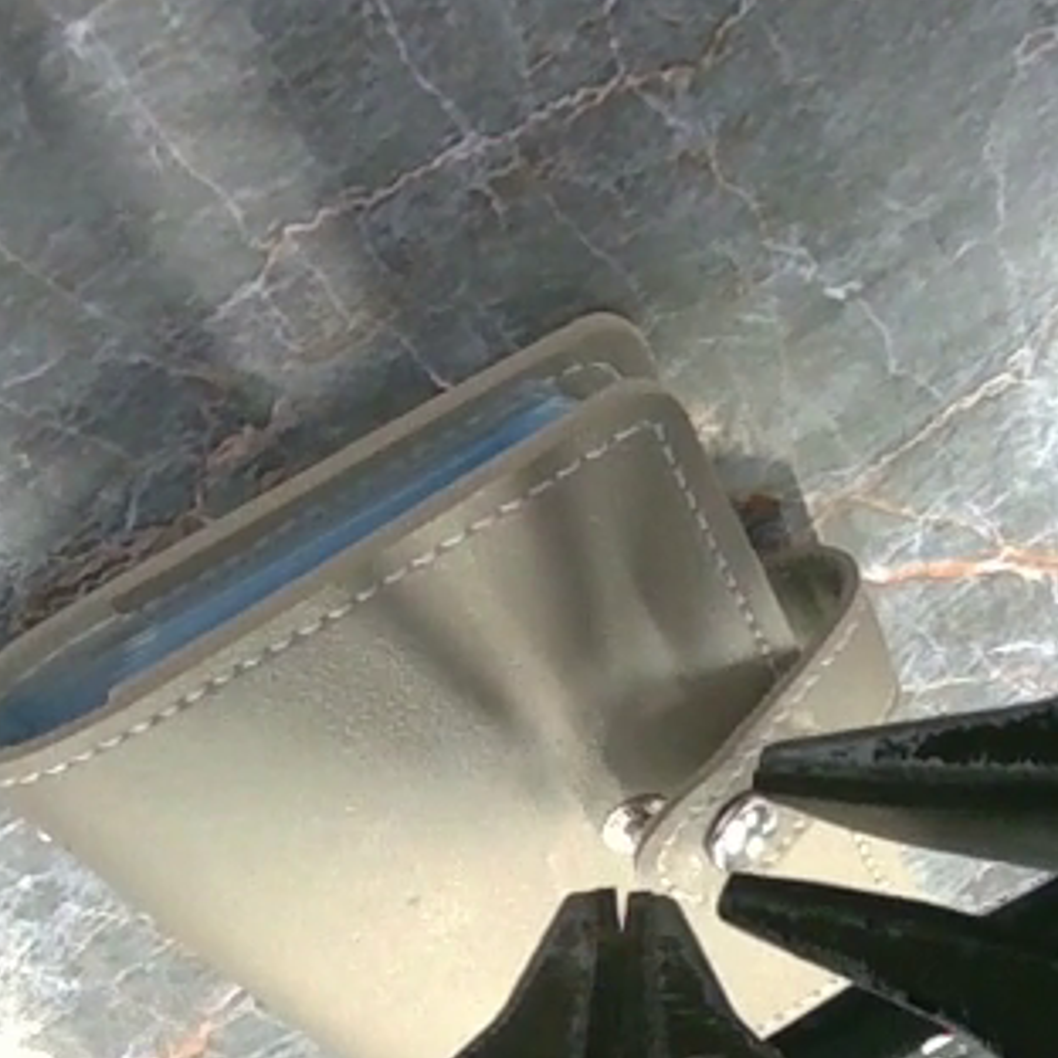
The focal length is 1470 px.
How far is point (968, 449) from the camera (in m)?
0.174
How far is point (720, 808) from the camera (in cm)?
16.2
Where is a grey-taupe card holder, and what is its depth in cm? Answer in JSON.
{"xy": [412, 707], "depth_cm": 14.5}
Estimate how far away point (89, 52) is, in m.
0.112
